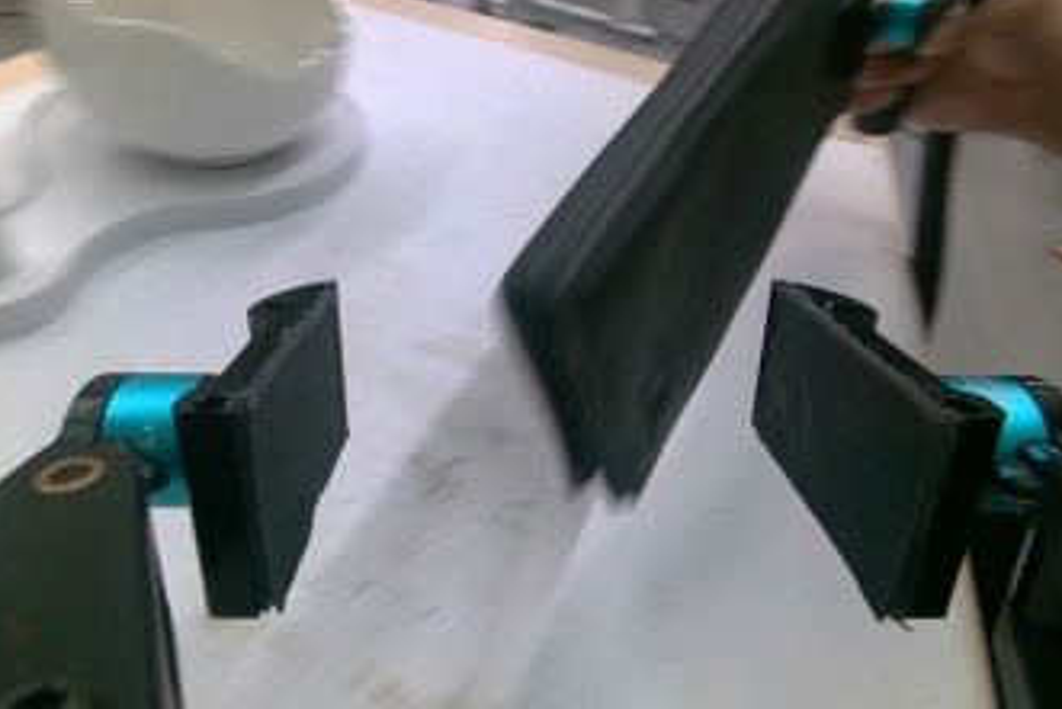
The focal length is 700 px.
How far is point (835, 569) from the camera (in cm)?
23.2
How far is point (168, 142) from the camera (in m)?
0.314
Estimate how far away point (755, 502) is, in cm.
24.9
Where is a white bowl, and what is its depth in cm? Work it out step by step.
Location: (219, 85)
Edge pixels: (52, 52), (344, 52)
Size in the image = 344 - 52 = 292 px
Actual size ≈ 12.2 cm
Depth = focal length × actual size / size in the image = 700 × 12.2 / 292 = 29.2 cm
